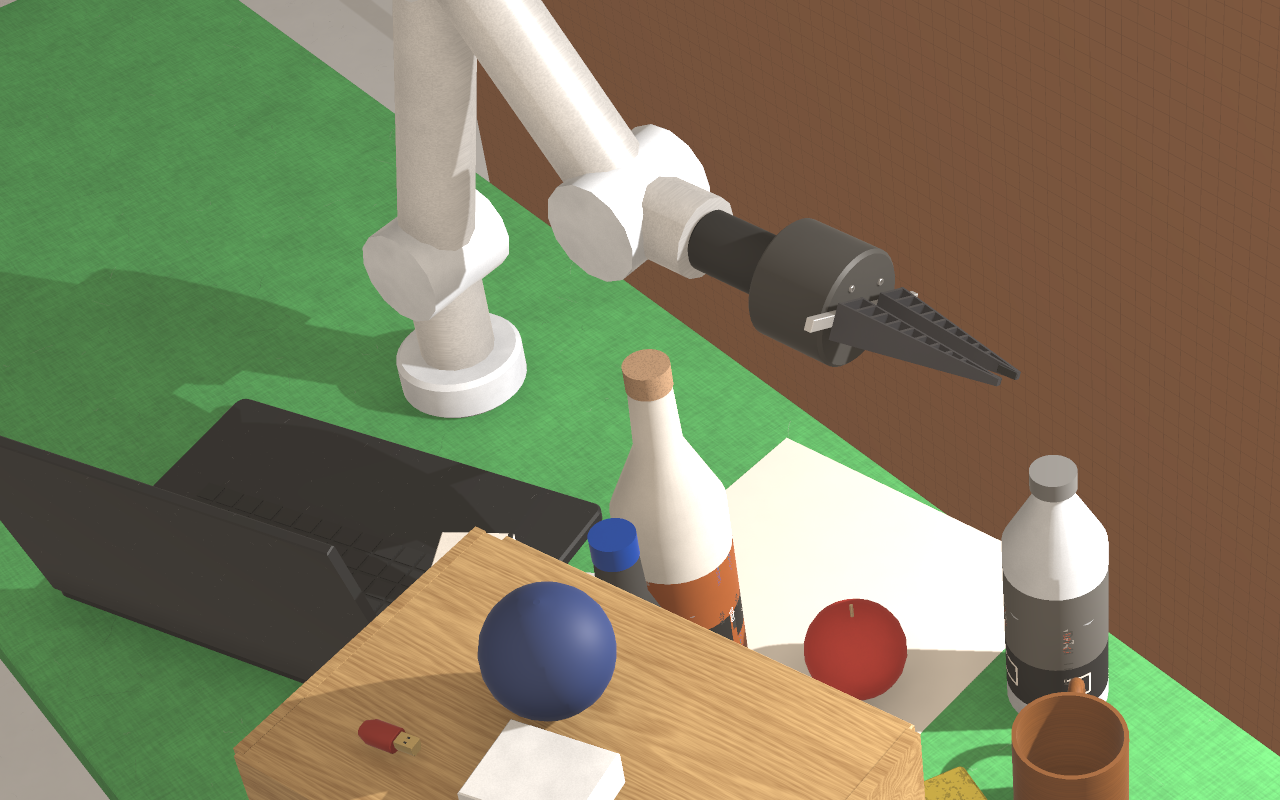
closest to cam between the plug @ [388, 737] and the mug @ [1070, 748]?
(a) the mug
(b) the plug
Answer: b
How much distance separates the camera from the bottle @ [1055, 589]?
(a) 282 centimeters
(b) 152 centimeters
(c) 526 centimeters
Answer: b
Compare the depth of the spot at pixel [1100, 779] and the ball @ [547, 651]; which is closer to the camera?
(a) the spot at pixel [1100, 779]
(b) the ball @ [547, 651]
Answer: b
